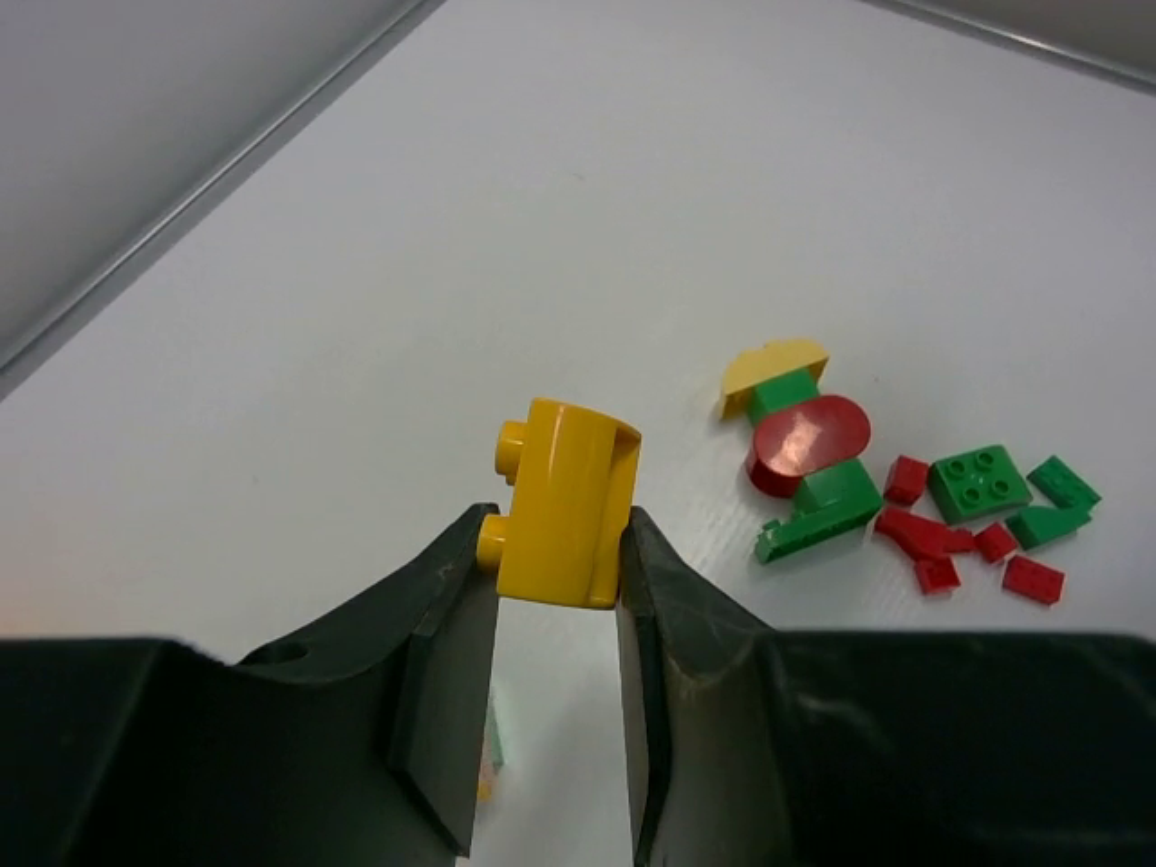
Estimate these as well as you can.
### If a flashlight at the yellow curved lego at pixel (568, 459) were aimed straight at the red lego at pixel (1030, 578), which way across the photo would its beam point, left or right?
right

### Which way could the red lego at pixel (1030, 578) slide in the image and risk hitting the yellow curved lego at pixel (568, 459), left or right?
left

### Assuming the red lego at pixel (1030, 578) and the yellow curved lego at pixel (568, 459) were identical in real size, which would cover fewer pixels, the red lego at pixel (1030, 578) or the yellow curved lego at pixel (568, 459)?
the red lego

